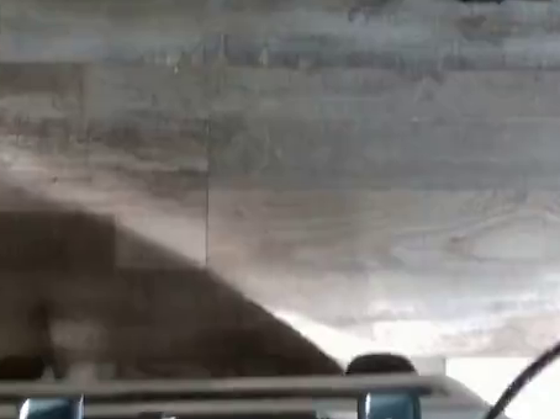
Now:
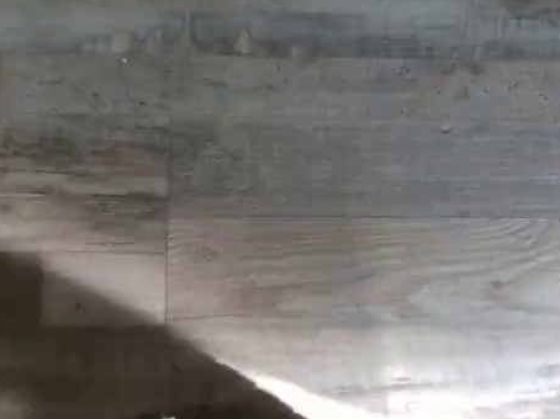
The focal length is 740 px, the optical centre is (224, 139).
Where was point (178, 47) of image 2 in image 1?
[215, 60]
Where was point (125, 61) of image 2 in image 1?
[176, 70]
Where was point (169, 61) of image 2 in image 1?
[209, 70]
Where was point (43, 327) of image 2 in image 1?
[115, 269]
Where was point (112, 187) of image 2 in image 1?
[166, 165]
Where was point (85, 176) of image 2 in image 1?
[146, 156]
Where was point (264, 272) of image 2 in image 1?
[280, 229]
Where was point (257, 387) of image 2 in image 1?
[275, 316]
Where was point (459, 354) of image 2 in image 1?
[428, 292]
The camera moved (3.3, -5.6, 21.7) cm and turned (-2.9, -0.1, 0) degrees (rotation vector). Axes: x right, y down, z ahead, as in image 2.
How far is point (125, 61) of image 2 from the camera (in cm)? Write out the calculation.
Match in image 1: (176, 70)
Lens distortion: small
With the camera's turn undone = (176, 70) rotated by (2.9, 0.1, 0) degrees = (177, 32)
Parallax in x = 177 - 125 = 52 px
Pixels from centre = 177 - 224 = -47 px
Depth = (focal length * move right - pixels from centre * move ahead) / parallax = (740 * 3.3 - (-47) * 21.7) / 52 = (2442 - (-1019.9)) / 52 = 3461.9 / 52 = 66.6 cm
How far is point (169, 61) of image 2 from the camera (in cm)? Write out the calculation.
Match in image 1: (209, 70)
Lens distortion: small
With the camera's turn undone = (209, 70) rotated by (2.9, 0.1, 0) degrees = (210, 32)
Parallax in x = 210 - 169 = 41 px
Pixels from centre = 210 - 224 = -14 px
Depth = (focal length * move right - pixels from centre * move ahead) / parallax = (740 * 3.3 - (-14) * 21.7) / 41 = (2442 - (-303.8)) / 41 = 2745.8 / 41 = 67.0 cm
